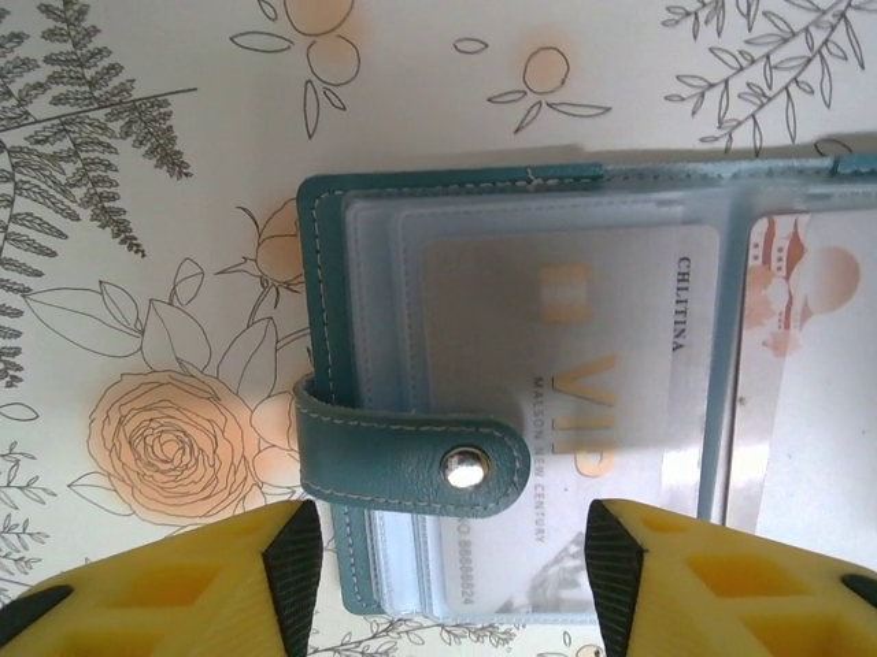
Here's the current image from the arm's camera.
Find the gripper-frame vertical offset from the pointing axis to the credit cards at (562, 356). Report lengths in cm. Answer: up 2.2
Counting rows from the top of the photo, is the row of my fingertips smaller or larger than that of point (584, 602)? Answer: smaller
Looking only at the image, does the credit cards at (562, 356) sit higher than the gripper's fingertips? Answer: yes
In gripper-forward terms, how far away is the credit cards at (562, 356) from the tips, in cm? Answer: 2.0
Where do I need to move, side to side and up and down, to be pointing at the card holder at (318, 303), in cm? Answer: left 2.6, up 3.2
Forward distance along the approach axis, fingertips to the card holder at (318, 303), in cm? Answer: 2.4
